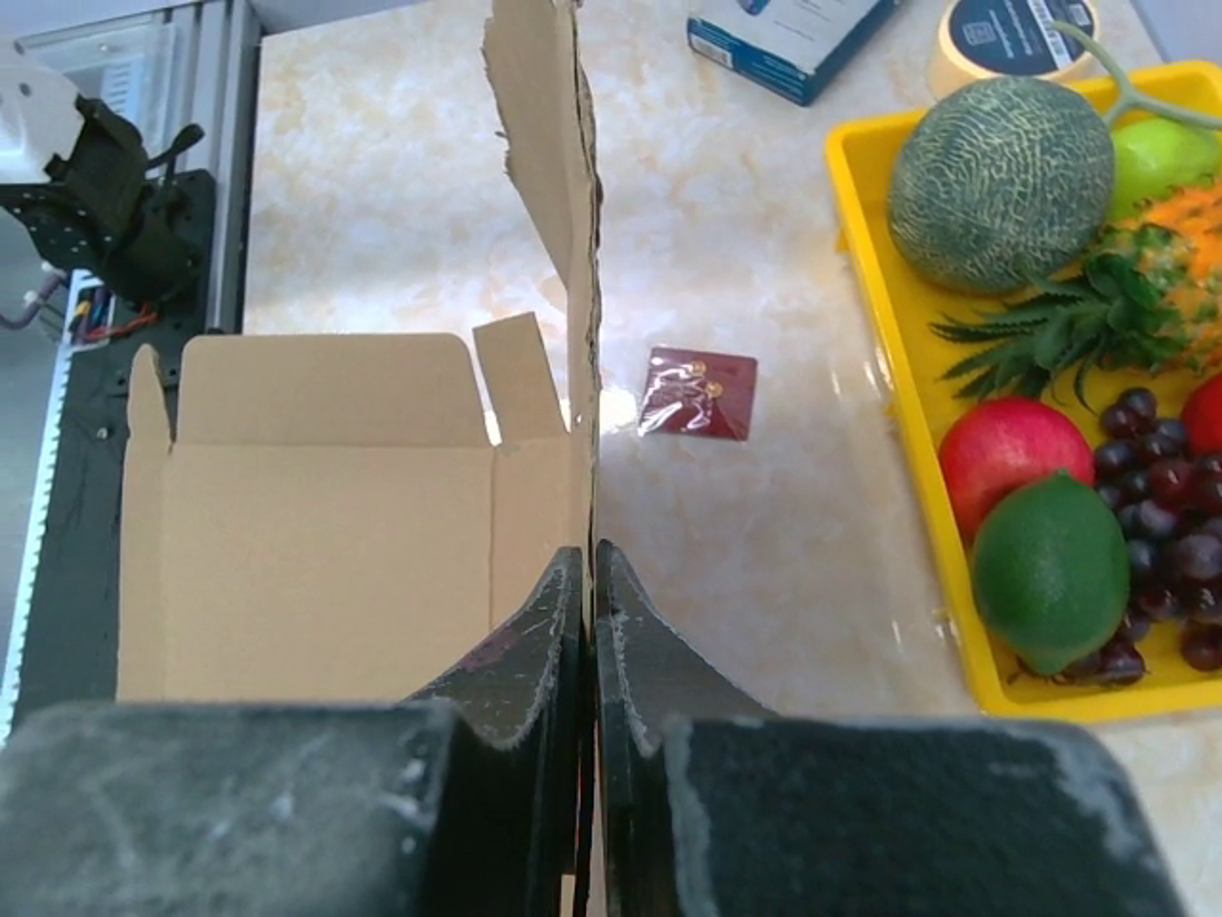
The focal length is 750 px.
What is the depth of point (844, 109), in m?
0.559
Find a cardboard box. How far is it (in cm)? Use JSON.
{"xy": [333, 533], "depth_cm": 39.5}
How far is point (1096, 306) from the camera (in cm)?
40.1
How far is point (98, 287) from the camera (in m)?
0.585
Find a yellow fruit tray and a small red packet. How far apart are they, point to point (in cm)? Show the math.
Yellow fruit tray: pixel (863, 148), depth ≈ 48.2 cm
Small red packet: pixel (697, 392), depth ≈ 49.0 cm
Offset across the image ≈ 19.1 cm
Depth offset = 49.0 - 48.2 = 0.8 cm
Distance = sqrt(offset across the image^2 + depth offset^2) = sqrt(19.1^2 + 0.8^2) = 19.1 cm
